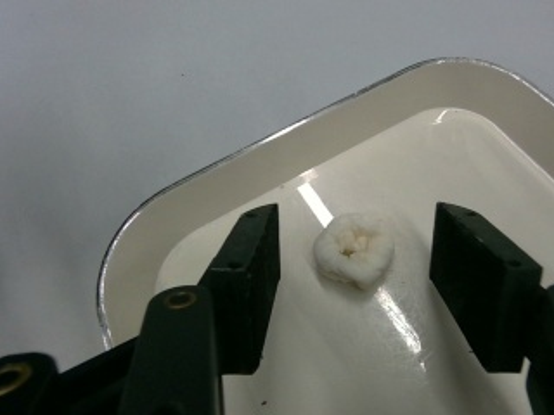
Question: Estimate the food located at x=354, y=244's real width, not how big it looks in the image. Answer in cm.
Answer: Approximately 2.2 cm.

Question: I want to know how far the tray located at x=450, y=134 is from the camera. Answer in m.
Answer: Approximately 0.138 m.

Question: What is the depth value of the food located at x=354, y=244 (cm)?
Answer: Approximately 10.9 cm.

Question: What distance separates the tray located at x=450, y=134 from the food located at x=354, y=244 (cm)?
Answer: Approximately 6.1 cm.

